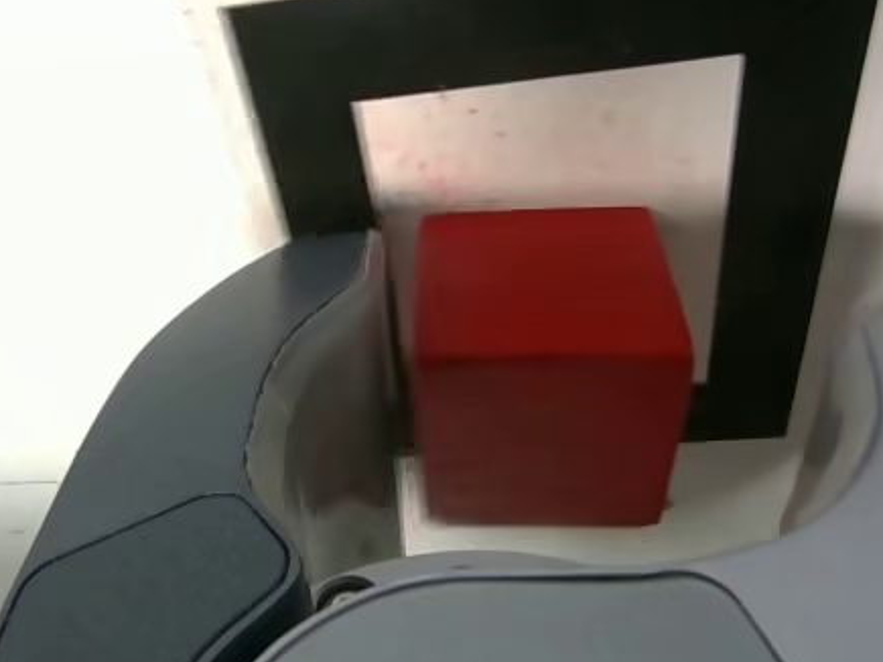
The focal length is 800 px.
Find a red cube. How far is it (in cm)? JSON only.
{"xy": [555, 348], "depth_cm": 11.2}
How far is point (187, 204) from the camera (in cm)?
14.8
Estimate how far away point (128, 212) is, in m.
0.150
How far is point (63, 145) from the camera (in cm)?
14.2
